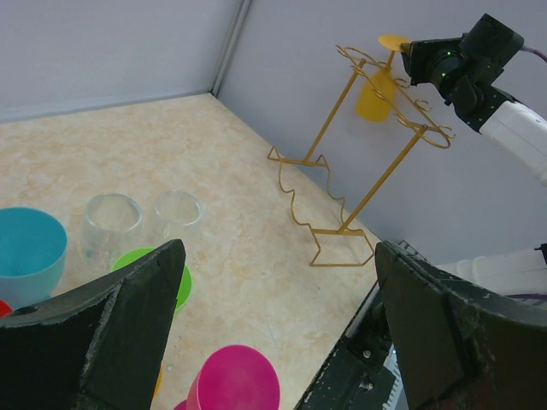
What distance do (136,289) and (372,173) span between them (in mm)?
844

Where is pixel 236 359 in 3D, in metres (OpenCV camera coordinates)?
(-0.043, 0.160, 0.346)

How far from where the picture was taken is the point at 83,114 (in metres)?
0.711

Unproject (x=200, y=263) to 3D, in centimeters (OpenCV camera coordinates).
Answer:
(-13.5, 10.1, 58.2)

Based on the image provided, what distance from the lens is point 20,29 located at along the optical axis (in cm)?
56.5

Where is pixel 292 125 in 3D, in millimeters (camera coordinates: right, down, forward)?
(43, -233, 969)

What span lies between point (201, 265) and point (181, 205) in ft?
0.611

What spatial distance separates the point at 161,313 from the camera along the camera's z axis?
12.2cm

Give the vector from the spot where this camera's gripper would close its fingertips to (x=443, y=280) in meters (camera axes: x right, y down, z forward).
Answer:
(0.047, 0.002, -0.054)

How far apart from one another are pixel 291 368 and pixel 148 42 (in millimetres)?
754

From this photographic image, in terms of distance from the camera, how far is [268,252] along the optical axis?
26.32 inches

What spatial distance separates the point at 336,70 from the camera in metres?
0.842

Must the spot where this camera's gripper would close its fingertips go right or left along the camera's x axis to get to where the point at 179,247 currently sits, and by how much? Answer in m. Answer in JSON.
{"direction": "left", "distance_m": 0.044}

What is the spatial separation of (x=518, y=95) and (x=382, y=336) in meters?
0.549

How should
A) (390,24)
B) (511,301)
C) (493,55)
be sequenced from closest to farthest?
(511,301) < (493,55) < (390,24)

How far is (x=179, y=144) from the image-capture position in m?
0.780

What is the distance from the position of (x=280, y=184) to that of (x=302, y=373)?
44.8 cm

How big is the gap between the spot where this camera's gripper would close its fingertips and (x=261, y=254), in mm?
514

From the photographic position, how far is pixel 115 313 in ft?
0.292

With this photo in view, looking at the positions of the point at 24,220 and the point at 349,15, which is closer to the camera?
the point at 24,220

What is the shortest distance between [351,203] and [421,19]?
0.474 meters

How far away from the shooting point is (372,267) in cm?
77.3

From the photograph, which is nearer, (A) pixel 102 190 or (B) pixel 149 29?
(A) pixel 102 190

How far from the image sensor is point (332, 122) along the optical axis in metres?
0.898

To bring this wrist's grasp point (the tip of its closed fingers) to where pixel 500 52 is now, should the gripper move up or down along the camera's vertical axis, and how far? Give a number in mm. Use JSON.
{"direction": "up", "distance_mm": 237}

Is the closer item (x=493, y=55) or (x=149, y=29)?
(x=493, y=55)

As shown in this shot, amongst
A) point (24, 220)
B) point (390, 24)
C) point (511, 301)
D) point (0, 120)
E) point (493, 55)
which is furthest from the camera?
point (390, 24)
